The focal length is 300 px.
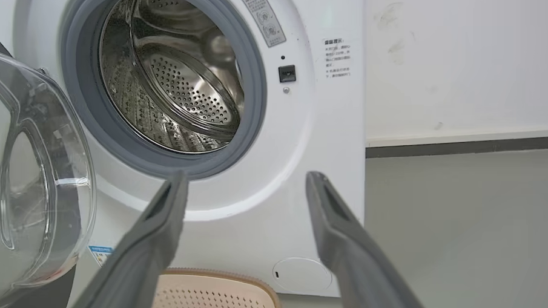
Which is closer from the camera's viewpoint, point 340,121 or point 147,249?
point 147,249

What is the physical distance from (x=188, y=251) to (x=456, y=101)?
892mm

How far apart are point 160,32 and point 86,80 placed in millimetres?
354

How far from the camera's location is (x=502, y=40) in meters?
0.88

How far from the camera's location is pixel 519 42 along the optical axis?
2.887 ft

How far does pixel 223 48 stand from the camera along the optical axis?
2.580ft

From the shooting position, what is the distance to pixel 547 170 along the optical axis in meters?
0.92

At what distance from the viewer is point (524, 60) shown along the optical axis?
900 millimetres

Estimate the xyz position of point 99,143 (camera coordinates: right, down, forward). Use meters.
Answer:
(-0.324, -0.019, 0.521)

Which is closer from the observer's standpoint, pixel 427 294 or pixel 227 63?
pixel 427 294

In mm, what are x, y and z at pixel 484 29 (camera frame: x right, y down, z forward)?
(569, -337, 874)

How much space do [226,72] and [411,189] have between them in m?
0.64

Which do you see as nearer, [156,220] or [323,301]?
[156,220]

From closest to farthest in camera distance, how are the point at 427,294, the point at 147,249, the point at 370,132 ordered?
the point at 147,249 → the point at 427,294 → the point at 370,132

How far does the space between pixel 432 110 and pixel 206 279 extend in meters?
0.84

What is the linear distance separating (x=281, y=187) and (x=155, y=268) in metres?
0.42

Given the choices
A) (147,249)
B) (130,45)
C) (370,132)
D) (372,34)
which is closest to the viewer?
(147,249)

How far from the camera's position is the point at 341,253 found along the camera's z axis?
0.08m

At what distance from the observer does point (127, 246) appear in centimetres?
7.5

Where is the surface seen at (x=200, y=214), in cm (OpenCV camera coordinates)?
(-14.0, 11.5, 55.5)

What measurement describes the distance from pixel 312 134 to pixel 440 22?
682 millimetres

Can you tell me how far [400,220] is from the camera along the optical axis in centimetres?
82.0

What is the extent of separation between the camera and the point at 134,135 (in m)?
0.58
